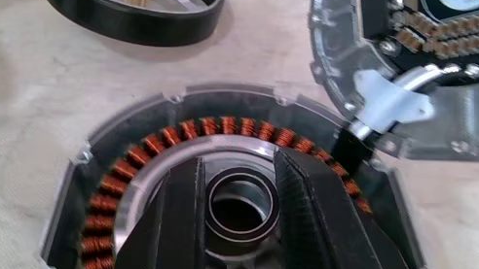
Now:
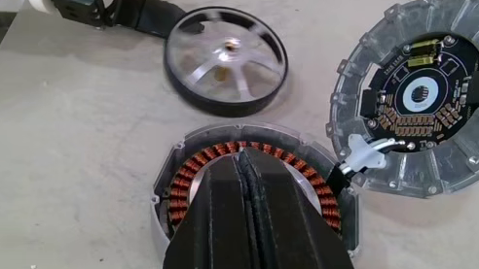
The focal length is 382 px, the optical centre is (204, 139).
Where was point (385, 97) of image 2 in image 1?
out of view
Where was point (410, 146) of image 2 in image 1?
[472, 72]
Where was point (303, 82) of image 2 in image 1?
[251, 11]
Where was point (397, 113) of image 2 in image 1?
[432, 19]
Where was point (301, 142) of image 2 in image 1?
[278, 100]
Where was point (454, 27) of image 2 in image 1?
out of view
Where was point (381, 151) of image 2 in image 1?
[419, 90]
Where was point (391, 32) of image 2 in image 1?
out of view
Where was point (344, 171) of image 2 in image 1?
[359, 134]
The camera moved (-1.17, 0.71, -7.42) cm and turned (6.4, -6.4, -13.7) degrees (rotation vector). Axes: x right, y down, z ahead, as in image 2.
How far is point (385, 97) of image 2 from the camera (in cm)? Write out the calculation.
Match in image 1: out of view, so can't triangulate
Estimated depth ≈ 17.0 cm
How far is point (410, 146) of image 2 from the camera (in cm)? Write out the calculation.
Match in image 1: (472, 72)
Lens distortion: small
Corrected for the turn = (472, 72) rotated by (-6.4, 6.4, 13.7) degrees = (544, 187)
Shift in x = 544 - 410 = 134 px
Pixels from centre = 544 - 204 = 340 px
Depth = (focal length · move right - pixels from centre · move ahead) / shift = (382 · (-1.17) - 340 · (-7.42)) / 134 = (-446.94 - (-2522.8)) / 134 = 2075.86 / 134 = 15.5 cm
